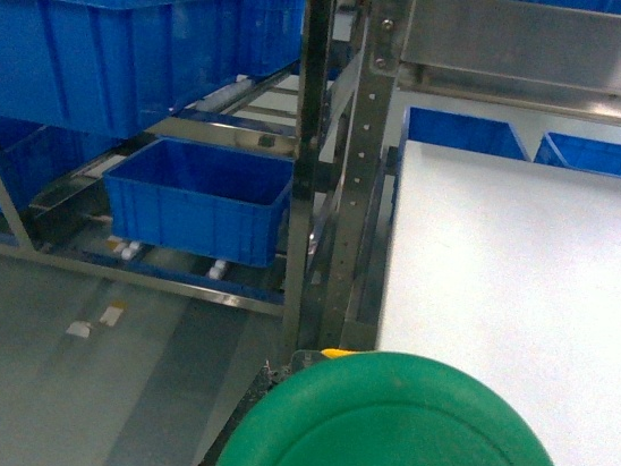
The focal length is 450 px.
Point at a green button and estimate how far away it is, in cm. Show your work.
Position in the image: (388, 460)
Edge pixels: (226, 447), (543, 447)
Span in the image = 543 - 226 = 317 px
True span ≈ 5.2 cm
Depth = focal length * true span / span in the image = 450 * 5.2 / 317 = 7.4 cm
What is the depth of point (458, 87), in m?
0.546
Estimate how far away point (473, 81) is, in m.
0.547
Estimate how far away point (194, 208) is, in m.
1.070
